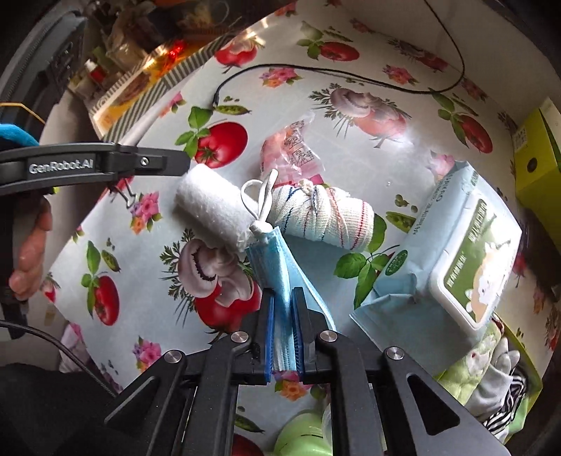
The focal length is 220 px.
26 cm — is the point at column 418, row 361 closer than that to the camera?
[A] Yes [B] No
A
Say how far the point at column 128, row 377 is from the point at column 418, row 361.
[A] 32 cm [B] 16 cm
A
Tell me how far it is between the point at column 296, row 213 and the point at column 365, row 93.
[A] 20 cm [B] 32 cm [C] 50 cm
A
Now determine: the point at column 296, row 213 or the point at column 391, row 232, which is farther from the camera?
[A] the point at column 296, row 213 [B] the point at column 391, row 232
B
